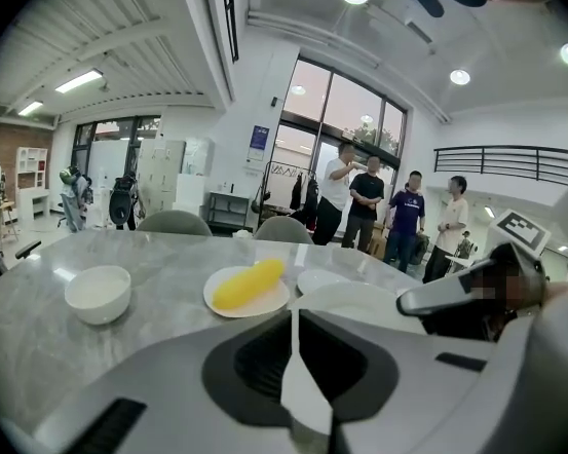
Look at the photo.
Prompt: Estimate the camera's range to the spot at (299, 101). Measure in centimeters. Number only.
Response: 303.7

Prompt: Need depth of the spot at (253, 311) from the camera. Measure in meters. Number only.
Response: 0.218

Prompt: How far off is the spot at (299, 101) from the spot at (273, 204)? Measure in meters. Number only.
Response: 2.498

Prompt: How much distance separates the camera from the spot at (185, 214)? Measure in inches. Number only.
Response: 21.0

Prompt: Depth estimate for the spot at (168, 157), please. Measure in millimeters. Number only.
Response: 2307

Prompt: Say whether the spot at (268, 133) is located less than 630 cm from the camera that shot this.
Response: yes

